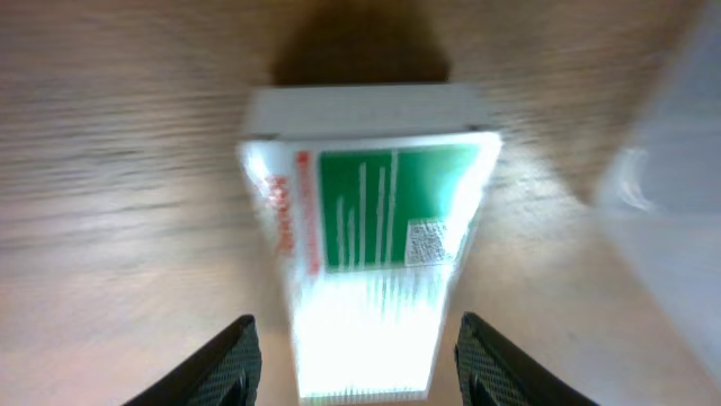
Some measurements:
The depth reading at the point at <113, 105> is eighty-eight millimetres.
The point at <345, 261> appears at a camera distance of eighty-one millimetres.
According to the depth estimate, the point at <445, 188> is seventy-two millimetres from the camera.
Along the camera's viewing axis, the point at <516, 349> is seventy-three millimetres out.
